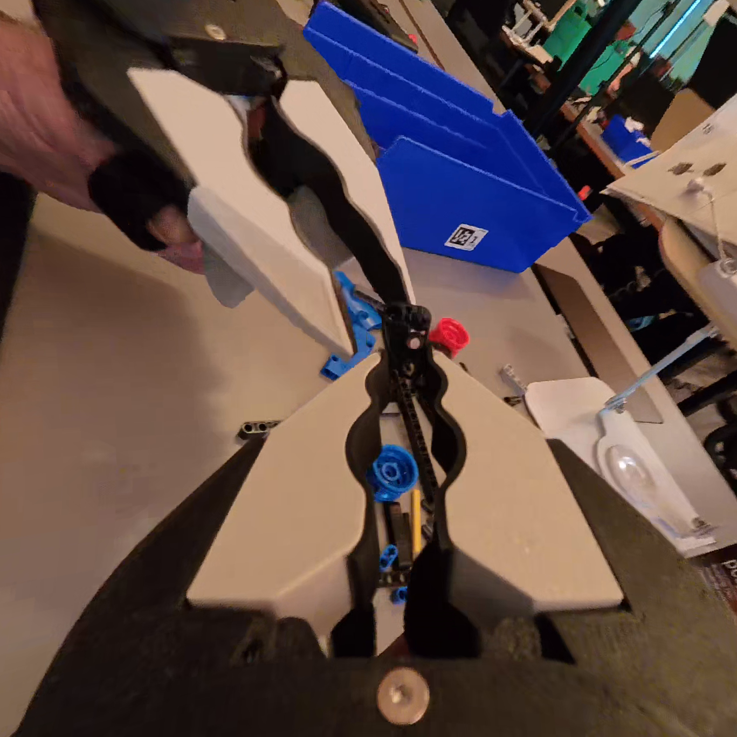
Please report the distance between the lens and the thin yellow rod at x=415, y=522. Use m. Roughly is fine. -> 0.25 m
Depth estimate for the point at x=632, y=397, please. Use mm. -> 504 mm
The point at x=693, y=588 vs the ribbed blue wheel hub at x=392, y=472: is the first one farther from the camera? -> no
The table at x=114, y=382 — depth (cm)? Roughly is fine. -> 23 cm
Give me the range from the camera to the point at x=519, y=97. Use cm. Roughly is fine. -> 247 cm
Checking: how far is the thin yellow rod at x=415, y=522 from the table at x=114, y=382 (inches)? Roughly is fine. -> 7 in
